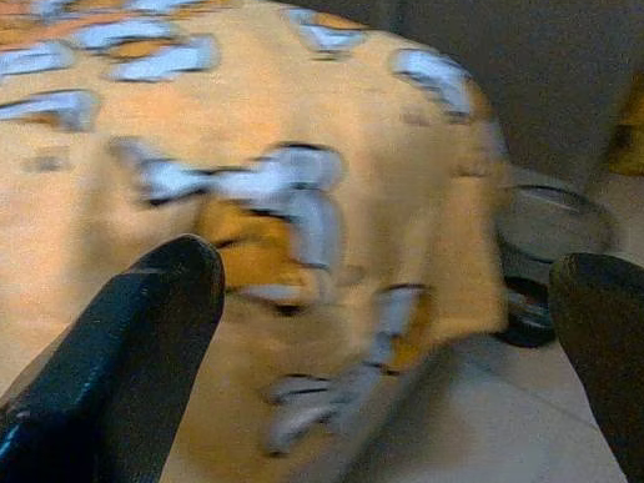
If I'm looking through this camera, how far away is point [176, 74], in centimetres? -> Roughly 55.2 cm from the viewpoint.
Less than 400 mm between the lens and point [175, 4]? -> no
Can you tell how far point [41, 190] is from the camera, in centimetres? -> It's about 34.4 cm away.
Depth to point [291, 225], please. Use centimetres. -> 41.9 cm from the camera.
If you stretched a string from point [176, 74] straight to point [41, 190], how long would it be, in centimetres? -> Best guess: 25.7 cm.
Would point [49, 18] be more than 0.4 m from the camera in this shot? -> yes
